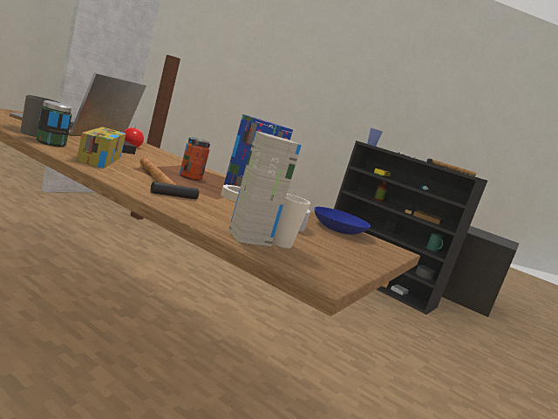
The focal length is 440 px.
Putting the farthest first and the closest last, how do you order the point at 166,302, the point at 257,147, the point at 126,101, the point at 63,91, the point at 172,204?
1. the point at 63,91
2. the point at 166,302
3. the point at 126,101
4. the point at 172,204
5. the point at 257,147

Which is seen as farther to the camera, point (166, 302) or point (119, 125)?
point (166, 302)

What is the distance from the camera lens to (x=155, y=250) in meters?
2.351

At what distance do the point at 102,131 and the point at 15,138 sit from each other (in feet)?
0.716

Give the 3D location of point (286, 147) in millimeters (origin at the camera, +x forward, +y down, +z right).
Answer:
(816, -115, 14)

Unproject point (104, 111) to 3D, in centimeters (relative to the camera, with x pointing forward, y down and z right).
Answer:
(149.1, -33.4, -59.5)

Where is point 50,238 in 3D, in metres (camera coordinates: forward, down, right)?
(2.105, 0.140, -1.100)

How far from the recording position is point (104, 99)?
57.29 inches

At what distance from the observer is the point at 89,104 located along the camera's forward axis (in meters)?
1.391

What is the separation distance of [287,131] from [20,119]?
873mm

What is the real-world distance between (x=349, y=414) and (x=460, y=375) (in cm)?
77.2

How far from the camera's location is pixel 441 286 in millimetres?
2651

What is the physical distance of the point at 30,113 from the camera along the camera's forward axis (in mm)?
1206

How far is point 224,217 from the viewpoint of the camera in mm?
980

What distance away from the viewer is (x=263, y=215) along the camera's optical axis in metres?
0.841

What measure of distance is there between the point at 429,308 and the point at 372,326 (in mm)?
576

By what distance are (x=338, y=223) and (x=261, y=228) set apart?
0.331 meters

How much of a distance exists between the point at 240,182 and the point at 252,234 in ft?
1.580

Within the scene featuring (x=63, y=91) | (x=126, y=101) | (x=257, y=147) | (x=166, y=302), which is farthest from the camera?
(x=63, y=91)

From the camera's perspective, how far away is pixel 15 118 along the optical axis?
1410 millimetres

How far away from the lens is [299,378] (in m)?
1.577

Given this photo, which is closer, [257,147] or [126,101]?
[257,147]

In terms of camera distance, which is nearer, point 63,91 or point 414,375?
point 414,375
